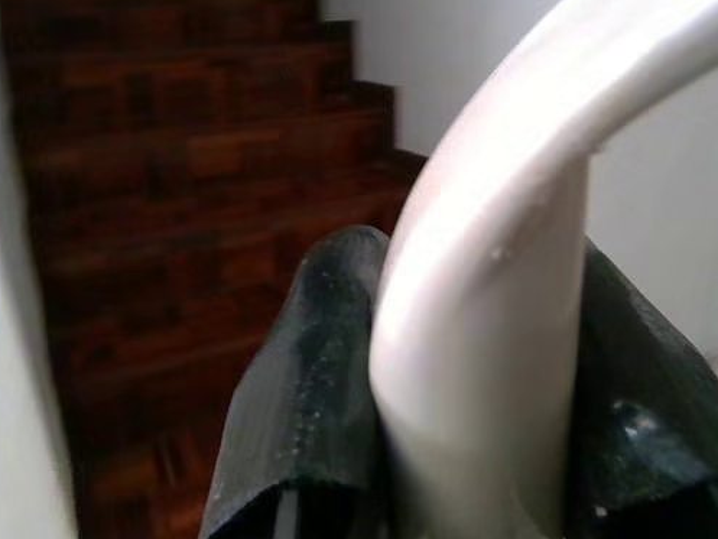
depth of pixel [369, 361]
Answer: about 62 mm
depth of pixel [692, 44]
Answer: about 57 mm
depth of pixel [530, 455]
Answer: about 59 mm
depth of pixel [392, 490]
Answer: about 63 mm
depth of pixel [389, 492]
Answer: about 62 mm
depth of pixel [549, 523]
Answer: about 62 mm
